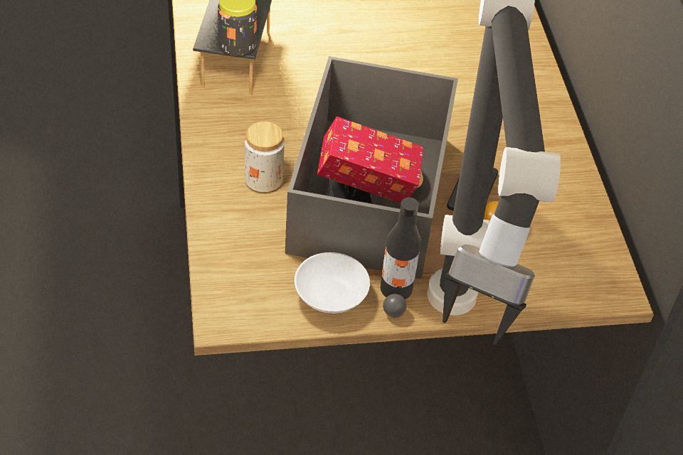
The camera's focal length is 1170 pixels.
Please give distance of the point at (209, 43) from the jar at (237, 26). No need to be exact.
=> 0.1 m
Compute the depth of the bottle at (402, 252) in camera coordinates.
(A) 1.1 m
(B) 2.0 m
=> B
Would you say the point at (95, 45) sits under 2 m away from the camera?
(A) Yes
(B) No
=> B
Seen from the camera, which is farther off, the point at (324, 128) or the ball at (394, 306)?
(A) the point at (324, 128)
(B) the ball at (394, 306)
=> A
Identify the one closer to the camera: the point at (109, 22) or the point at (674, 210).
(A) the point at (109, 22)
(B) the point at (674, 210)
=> B
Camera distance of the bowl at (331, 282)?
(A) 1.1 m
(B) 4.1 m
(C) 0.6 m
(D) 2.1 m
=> D
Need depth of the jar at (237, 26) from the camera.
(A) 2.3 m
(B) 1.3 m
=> A
